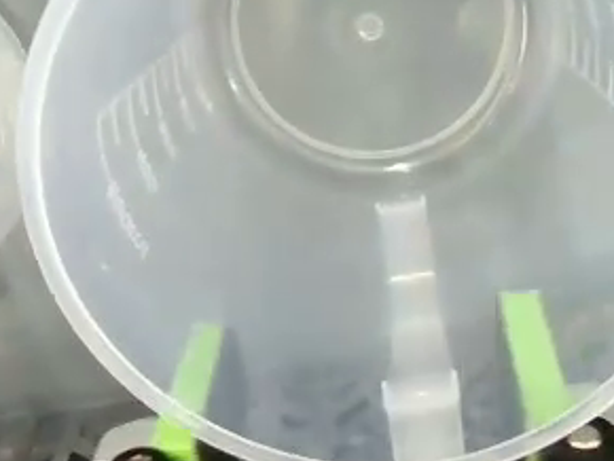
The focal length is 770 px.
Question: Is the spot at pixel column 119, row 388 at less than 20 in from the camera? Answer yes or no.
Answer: yes

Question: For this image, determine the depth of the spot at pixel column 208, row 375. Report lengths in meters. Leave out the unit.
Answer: 0.117

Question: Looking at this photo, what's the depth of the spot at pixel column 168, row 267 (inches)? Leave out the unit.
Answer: 5.1

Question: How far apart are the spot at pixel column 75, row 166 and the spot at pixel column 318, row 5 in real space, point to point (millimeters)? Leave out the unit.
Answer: 105

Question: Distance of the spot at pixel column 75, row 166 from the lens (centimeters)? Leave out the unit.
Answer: 10.7

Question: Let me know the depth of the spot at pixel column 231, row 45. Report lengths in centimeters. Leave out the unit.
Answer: 19.7

